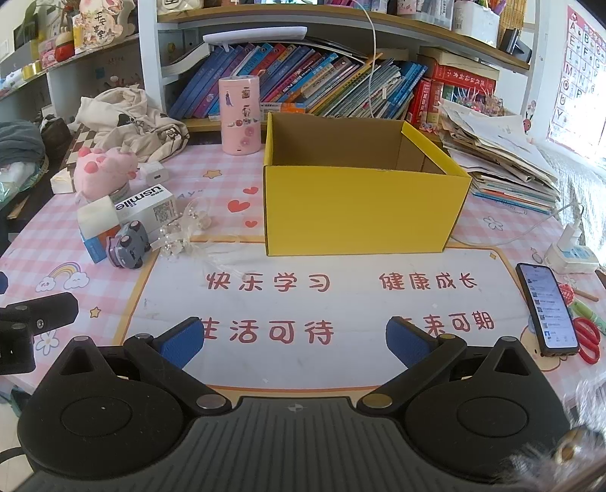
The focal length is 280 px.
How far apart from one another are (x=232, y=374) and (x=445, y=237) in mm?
311

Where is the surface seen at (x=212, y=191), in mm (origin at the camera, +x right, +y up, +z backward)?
(-136, 103, -460)

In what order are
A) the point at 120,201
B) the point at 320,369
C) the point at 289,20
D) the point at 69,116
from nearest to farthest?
the point at 320,369
the point at 120,201
the point at 289,20
the point at 69,116

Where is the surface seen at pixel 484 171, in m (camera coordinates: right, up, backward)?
(0.384, 0.162, -0.457)

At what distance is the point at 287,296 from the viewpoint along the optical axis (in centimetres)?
30.2

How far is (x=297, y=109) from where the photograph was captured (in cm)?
60.5

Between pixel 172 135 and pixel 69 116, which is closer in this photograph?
pixel 172 135

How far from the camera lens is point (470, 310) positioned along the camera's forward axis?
0.288 m

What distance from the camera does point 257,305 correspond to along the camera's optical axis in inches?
11.53

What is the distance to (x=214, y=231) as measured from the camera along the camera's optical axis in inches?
14.98

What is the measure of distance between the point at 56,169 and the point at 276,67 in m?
0.600

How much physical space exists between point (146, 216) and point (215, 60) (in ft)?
1.546

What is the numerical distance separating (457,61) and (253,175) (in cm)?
61.4

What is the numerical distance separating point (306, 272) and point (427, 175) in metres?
0.178

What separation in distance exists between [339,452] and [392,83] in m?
0.759

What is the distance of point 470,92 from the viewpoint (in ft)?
1.865

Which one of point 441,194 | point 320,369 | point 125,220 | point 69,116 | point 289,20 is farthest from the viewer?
point 69,116

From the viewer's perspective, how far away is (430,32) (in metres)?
0.436

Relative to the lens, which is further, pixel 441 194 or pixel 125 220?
pixel 125 220

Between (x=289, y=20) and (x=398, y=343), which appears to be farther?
(x=289, y=20)

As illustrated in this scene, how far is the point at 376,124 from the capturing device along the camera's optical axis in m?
0.434

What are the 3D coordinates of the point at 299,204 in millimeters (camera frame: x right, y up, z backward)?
(7, 49, -292)

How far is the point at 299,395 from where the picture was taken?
0.222 metres
